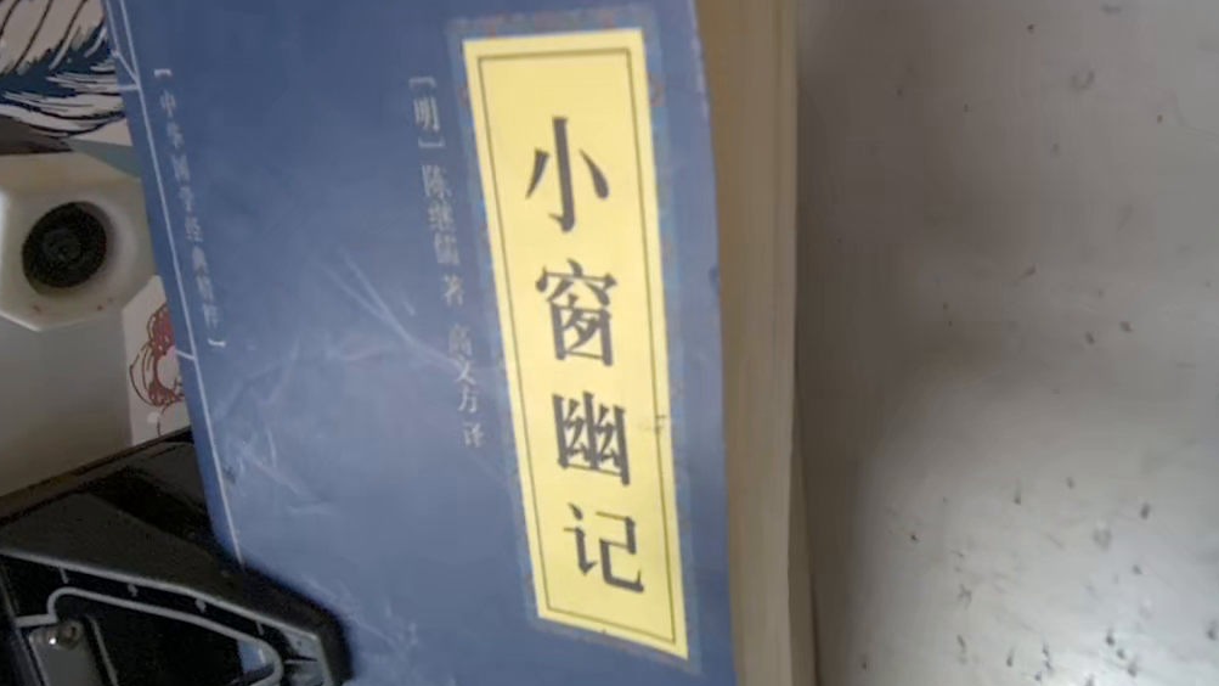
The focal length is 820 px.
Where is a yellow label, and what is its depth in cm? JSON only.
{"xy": [557, 88], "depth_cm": 11.2}
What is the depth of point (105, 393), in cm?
20.7
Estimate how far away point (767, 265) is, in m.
0.12
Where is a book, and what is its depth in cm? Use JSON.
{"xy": [467, 128], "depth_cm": 12.2}
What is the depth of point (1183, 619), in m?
0.13
